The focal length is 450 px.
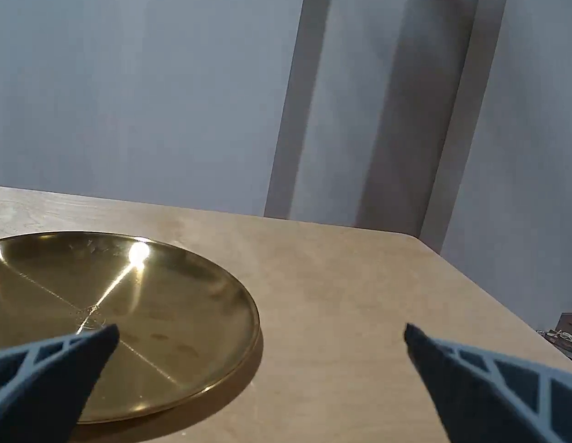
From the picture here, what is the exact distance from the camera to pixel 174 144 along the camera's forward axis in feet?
4.874

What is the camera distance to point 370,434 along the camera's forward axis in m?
0.245

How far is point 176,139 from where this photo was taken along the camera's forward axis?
1483mm

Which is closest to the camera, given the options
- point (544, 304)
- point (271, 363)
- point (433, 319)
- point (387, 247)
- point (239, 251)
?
point (271, 363)

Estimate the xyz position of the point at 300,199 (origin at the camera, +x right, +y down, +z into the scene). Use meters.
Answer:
(0.066, -0.090, 1.896)

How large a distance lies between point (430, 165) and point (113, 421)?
1958 mm

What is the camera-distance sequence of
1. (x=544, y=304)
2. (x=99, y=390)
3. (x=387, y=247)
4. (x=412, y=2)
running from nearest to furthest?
(x=99, y=390), (x=387, y=247), (x=412, y=2), (x=544, y=304)

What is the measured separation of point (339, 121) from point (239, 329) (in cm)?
162.3

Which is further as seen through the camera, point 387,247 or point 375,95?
point 375,95

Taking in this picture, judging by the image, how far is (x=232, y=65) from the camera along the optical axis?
145.3 cm

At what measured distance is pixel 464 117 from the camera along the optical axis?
1845mm

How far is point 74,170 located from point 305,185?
91.8 centimetres

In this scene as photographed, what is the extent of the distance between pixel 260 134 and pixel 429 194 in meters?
0.910

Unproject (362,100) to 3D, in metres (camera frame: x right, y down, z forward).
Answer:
(0.317, -0.496, 1.824)

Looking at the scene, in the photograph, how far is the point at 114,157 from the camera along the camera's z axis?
5.390ft

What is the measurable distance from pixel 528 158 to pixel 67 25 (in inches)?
75.17

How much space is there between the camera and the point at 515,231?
1998 mm

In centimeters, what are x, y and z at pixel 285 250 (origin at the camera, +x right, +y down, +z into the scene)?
(0.1, 3.3, 48.5)

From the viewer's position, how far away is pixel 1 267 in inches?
12.03

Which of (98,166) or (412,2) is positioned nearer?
(98,166)

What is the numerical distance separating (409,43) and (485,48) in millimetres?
305

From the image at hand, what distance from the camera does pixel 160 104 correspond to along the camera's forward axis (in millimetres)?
1433
